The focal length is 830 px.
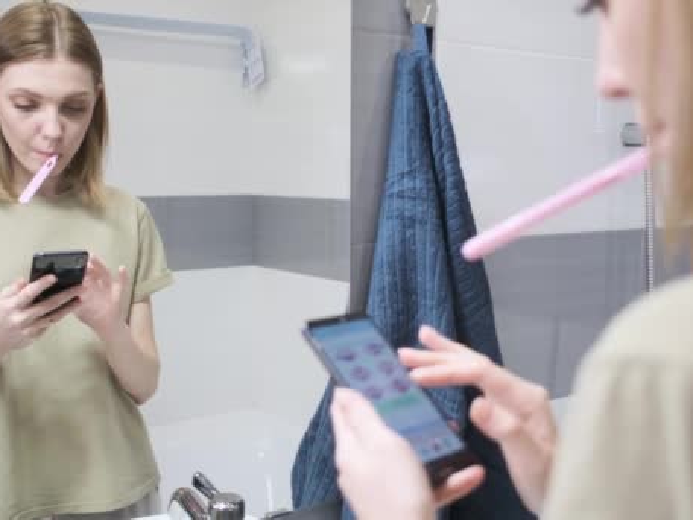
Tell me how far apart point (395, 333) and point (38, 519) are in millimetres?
504

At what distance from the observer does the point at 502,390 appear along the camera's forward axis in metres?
0.75

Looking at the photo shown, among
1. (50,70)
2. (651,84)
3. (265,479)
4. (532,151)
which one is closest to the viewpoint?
(651,84)

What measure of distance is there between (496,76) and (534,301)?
14.8 inches

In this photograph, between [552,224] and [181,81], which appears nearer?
[181,81]

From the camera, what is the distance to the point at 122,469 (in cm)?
96

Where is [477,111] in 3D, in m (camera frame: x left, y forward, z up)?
(-0.20, 1.29, 0.23)

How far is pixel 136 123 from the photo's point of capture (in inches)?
37.6

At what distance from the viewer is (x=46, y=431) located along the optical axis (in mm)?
901

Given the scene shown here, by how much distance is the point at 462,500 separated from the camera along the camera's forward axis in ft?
4.00

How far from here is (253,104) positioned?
3.46 feet

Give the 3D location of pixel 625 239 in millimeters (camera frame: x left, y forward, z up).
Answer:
(-515, 1547, 38)

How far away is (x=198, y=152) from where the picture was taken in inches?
39.7

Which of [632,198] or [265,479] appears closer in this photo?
[265,479]

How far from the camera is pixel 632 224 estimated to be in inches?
61.2

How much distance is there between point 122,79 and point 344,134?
1.07ft

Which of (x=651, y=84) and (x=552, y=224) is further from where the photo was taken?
(x=552, y=224)

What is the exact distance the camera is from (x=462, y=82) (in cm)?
127

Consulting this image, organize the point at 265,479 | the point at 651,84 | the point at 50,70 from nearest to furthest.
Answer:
1. the point at 651,84
2. the point at 50,70
3. the point at 265,479

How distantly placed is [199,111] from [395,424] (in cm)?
49

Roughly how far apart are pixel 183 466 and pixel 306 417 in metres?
0.19

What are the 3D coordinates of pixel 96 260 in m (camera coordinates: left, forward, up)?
(0.27, 0.88, 0.00)

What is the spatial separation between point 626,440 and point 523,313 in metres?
1.07
